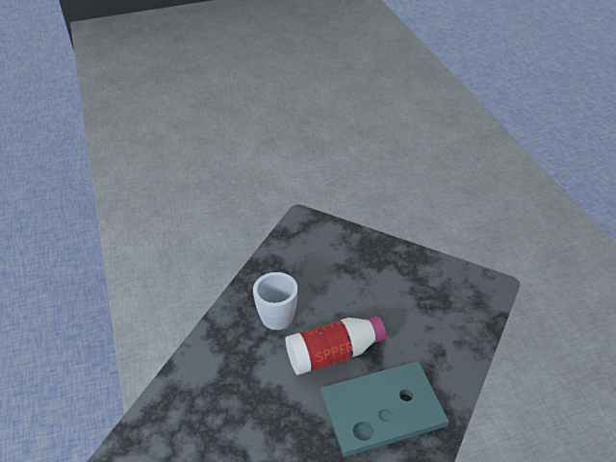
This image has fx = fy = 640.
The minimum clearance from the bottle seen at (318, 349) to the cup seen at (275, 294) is 3 centimeters.
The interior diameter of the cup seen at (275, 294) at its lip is 4 centimeters.
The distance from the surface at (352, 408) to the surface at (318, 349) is 8 centimeters.
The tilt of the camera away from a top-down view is 46°.
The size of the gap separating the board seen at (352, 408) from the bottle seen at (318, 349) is 2 centimeters.
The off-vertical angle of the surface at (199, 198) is 90°.
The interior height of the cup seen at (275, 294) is 5 centimeters.
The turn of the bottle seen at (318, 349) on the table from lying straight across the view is 20°.
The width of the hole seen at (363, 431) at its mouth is 2 centimeters.
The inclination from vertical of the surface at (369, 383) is 90°.
